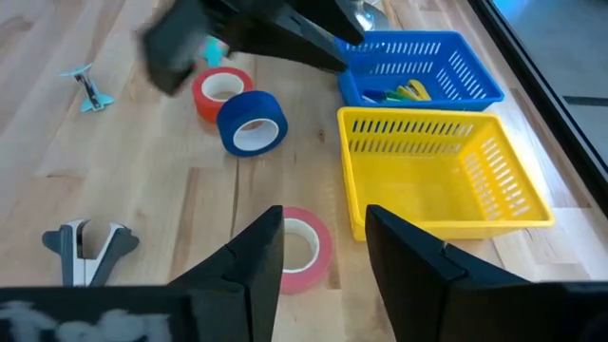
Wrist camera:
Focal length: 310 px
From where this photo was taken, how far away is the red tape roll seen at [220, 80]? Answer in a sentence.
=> Seen from the camera, the red tape roll seen at [220, 80] lies at a depth of 32.8 centimeters.
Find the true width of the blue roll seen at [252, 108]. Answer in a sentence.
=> The blue roll seen at [252, 108] measures 5.7 centimeters across.
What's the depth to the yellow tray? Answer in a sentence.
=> Seen from the camera, the yellow tray lies at a depth of 31.5 centimeters.
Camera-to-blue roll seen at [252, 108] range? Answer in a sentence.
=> The range from the camera to the blue roll seen at [252, 108] is 25.8 centimeters.
